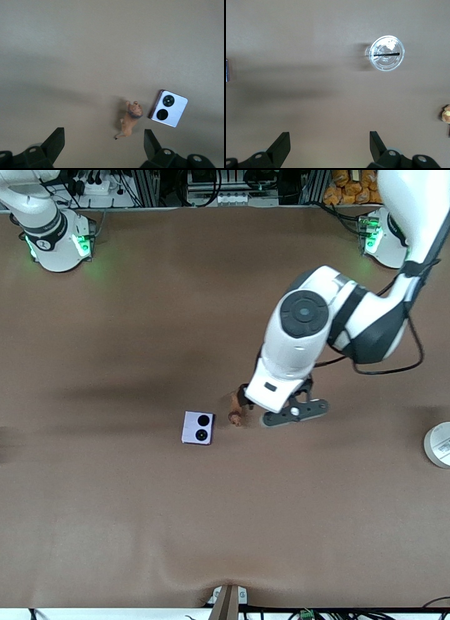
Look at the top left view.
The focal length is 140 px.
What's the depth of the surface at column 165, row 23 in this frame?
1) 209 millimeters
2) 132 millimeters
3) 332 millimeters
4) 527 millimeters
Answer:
3) 332 millimeters
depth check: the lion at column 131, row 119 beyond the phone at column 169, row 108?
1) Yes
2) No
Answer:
2) No
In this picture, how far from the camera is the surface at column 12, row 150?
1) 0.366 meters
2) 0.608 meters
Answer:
1) 0.366 meters
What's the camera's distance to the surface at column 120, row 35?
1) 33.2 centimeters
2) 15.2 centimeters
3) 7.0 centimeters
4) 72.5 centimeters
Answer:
1) 33.2 centimeters
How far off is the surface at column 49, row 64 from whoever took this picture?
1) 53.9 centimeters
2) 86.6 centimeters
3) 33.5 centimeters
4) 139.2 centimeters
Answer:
3) 33.5 centimeters
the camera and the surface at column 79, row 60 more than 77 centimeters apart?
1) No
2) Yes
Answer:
1) No
